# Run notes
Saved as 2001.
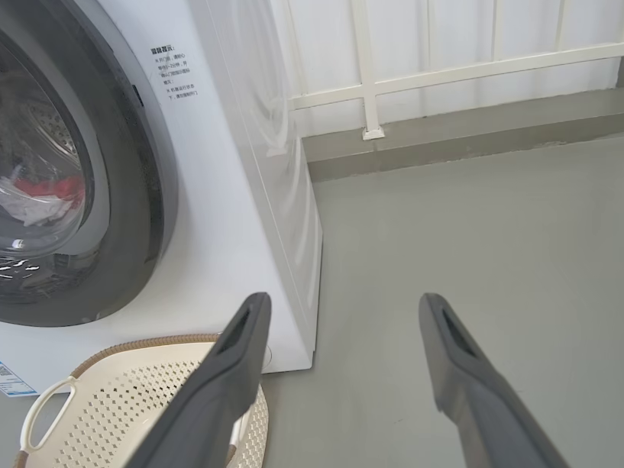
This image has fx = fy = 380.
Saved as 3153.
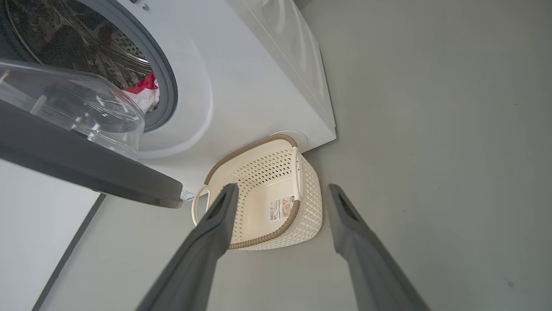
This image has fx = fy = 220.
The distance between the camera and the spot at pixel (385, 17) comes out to 0.70 m.
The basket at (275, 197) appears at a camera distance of 0.62 m.
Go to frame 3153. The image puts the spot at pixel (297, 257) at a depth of 0.49 m.
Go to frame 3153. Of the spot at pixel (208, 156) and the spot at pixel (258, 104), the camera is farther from the spot at pixel (208, 156).
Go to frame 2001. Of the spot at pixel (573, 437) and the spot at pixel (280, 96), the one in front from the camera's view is the spot at pixel (573, 437).
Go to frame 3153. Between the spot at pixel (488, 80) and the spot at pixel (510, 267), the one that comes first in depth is the spot at pixel (510, 267).
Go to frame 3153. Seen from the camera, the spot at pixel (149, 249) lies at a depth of 0.91 m.
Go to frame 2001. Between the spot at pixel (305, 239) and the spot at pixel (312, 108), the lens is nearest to the spot at pixel (305, 239).
